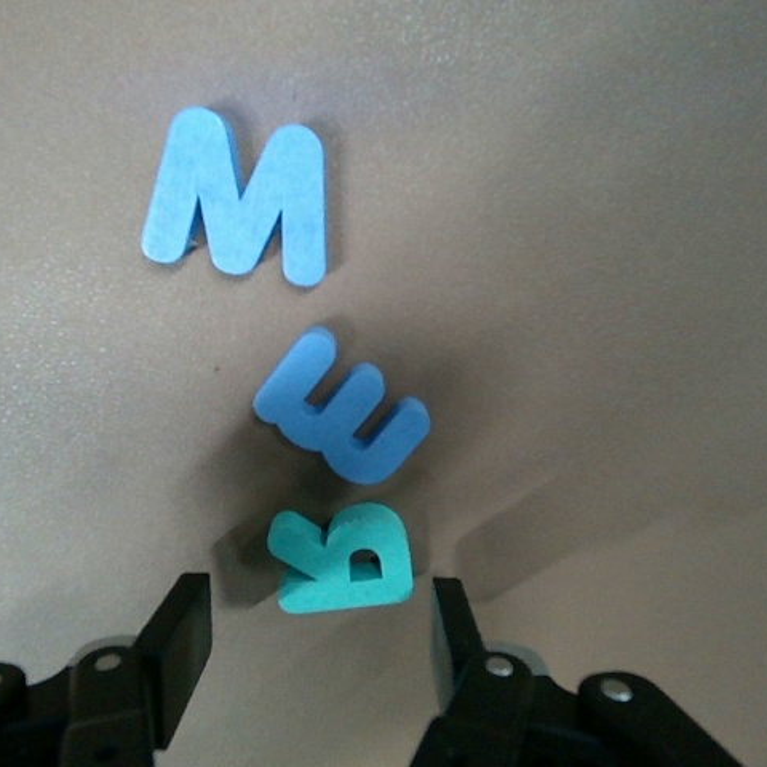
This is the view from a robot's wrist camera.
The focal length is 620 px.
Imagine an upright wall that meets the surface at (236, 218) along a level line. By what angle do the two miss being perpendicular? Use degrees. 1 deg
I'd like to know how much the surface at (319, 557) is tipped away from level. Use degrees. 3 deg
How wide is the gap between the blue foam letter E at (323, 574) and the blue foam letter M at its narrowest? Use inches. 2.1 inches
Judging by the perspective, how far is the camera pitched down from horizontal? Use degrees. 72 deg
